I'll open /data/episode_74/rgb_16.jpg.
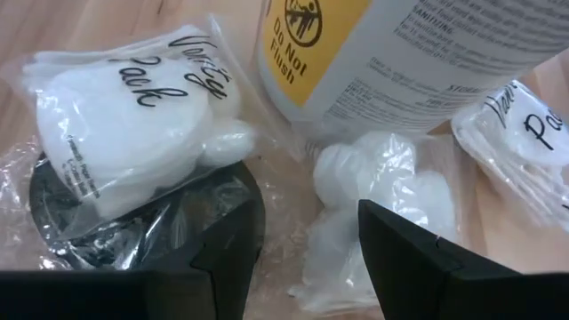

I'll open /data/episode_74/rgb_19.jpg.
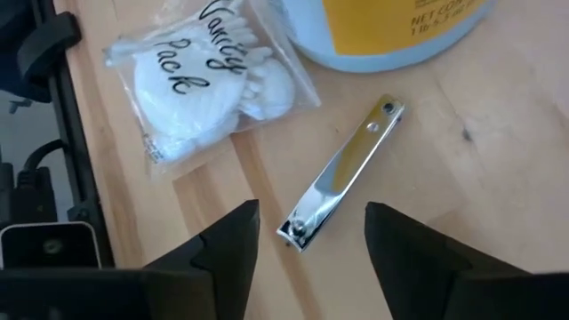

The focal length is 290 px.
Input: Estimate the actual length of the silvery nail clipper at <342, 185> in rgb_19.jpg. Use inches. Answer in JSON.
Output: {"estimate_in": 3.2}
